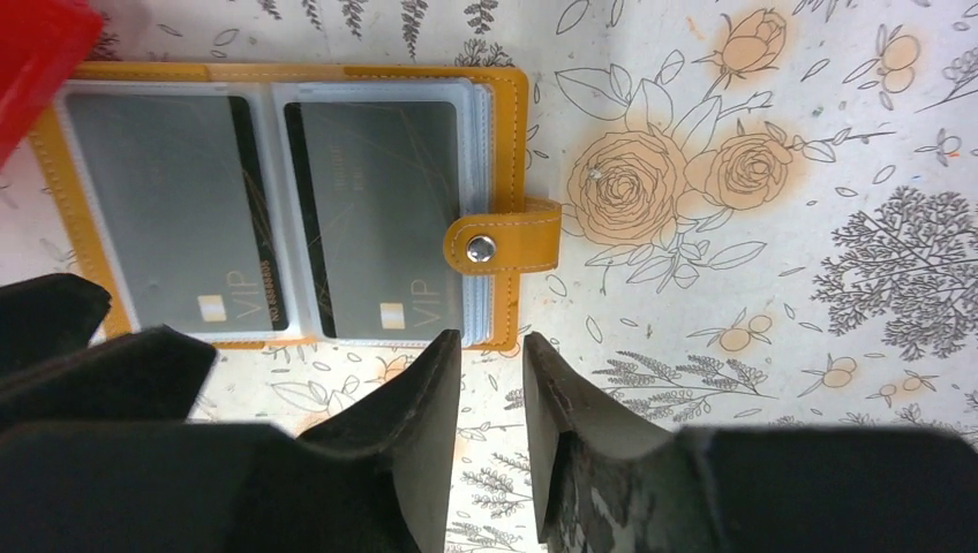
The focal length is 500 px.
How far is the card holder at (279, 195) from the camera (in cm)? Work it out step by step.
Physical span ≈ 16.9 cm
Edges: (57, 202), (558, 209)
Apparent span = √((558 - 57)² + (209 - 202)²) = 501 px
Depth = focal length · physical span / apparent span = 500 · 16.9 / 501 = 16.9 cm
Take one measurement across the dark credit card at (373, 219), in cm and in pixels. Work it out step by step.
Physical span ≈ 8.5 cm
Edges: (371, 103), (376, 339)
Apparent span = √((376 - 371)² + (339 - 103)²) = 236 px
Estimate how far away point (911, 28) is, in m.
0.15
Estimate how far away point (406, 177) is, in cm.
16.1
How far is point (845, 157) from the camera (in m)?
0.16
